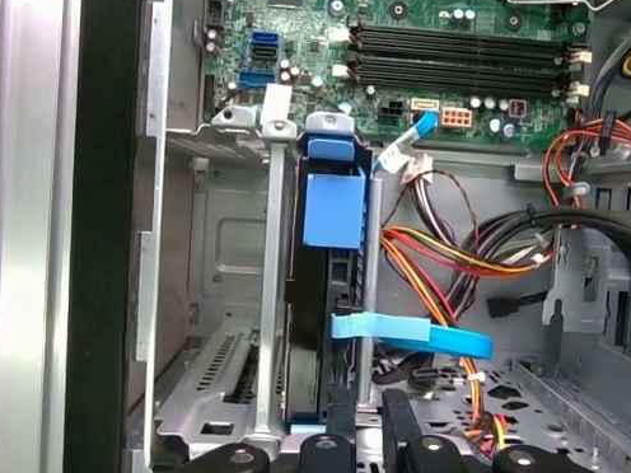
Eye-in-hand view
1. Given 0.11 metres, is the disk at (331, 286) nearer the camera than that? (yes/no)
No
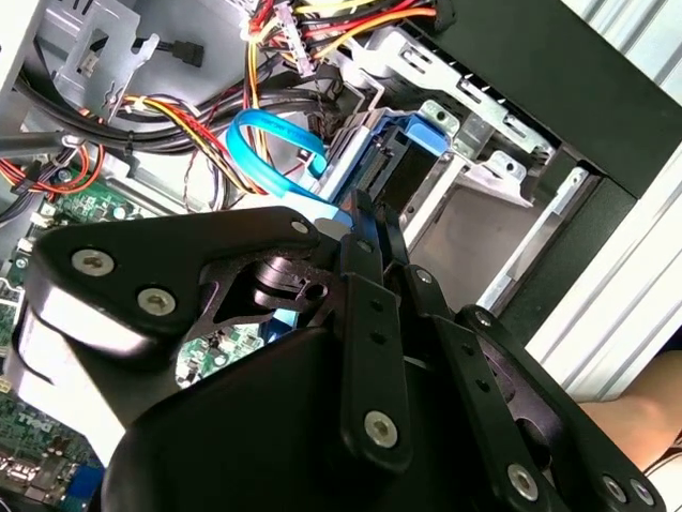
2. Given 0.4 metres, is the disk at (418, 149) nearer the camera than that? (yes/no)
Yes
